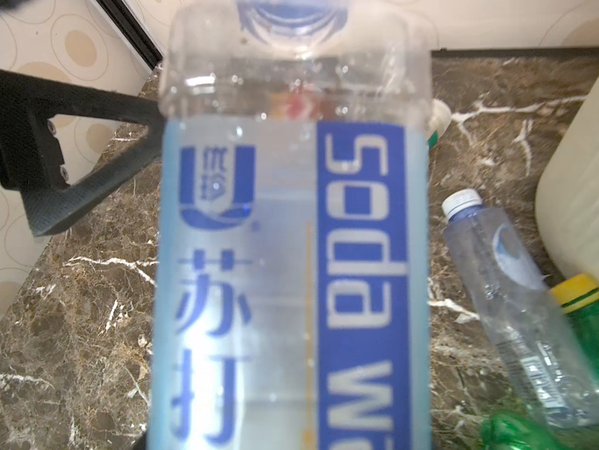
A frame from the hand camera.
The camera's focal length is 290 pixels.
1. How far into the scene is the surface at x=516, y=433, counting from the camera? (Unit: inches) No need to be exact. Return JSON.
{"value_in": 8}
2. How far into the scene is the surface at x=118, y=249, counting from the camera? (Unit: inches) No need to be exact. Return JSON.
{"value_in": 18}
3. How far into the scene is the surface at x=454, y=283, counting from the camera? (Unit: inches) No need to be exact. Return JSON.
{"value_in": 12}
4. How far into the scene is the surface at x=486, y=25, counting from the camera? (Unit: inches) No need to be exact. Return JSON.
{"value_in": 16}
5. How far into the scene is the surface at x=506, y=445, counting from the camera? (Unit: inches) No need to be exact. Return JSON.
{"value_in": 8}
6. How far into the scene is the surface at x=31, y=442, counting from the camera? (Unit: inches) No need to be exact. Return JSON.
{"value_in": 14}
